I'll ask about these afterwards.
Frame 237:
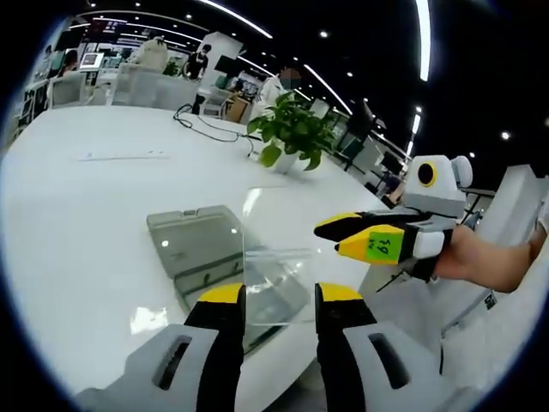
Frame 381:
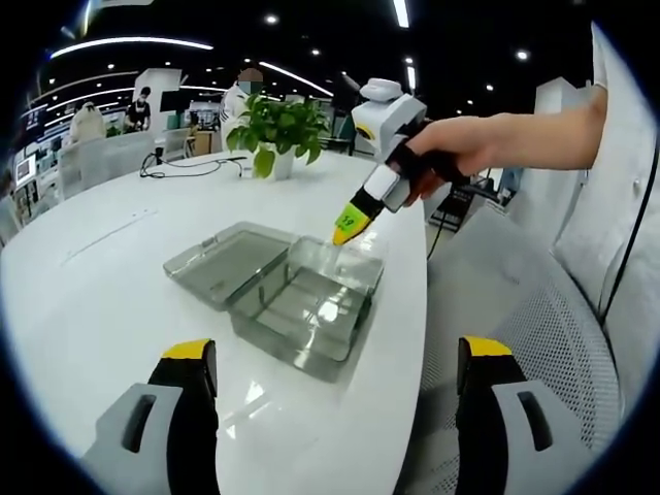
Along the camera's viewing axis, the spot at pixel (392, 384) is 0.17m out.
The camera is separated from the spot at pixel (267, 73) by 3.83m.
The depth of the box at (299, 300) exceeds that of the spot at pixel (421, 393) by 0.07m.
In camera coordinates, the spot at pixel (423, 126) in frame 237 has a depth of 3.09m.
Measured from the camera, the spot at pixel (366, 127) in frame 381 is 0.21m away.
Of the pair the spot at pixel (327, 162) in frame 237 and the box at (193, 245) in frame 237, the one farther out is the spot at pixel (327, 162) in frame 237.
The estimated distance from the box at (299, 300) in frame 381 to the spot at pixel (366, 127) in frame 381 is 0.21m.
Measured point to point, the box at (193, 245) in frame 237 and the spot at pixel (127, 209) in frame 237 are 0.15m apart.
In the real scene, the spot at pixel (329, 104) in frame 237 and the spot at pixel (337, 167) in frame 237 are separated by 4.24m, point to point.
